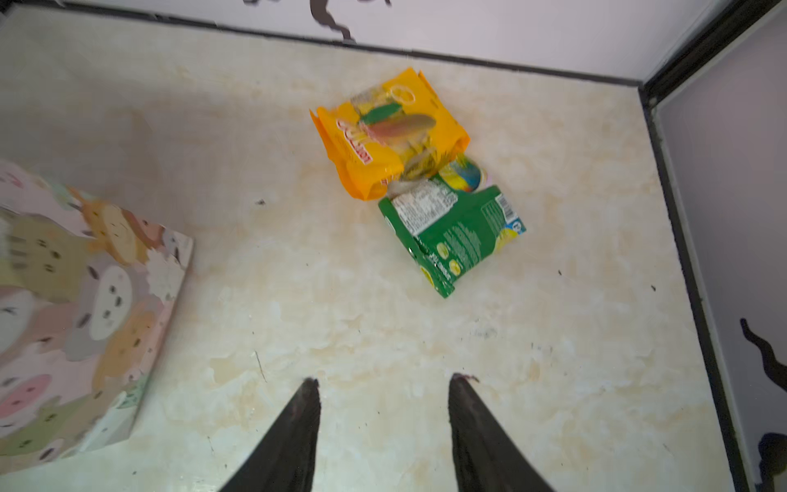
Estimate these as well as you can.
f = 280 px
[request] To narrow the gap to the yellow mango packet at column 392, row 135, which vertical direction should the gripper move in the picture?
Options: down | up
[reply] up
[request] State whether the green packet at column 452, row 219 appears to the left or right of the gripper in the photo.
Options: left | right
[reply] right
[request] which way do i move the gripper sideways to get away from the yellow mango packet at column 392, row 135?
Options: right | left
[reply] left
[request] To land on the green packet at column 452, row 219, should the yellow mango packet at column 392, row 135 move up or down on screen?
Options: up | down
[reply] down
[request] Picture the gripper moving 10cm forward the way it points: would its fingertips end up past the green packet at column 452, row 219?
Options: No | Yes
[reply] No
